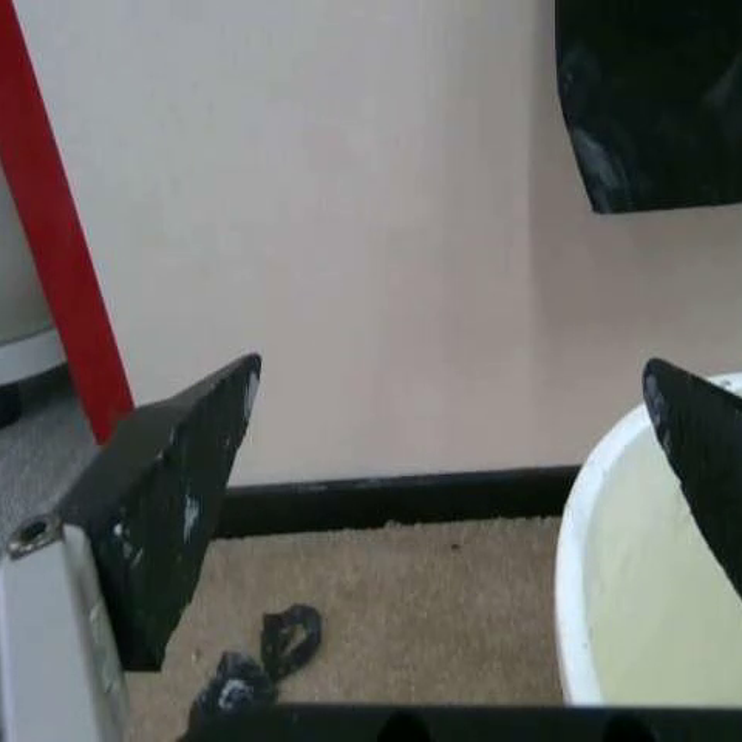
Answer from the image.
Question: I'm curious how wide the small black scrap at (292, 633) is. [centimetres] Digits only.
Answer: 5.7

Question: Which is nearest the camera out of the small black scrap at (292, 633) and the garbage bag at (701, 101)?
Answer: garbage bag

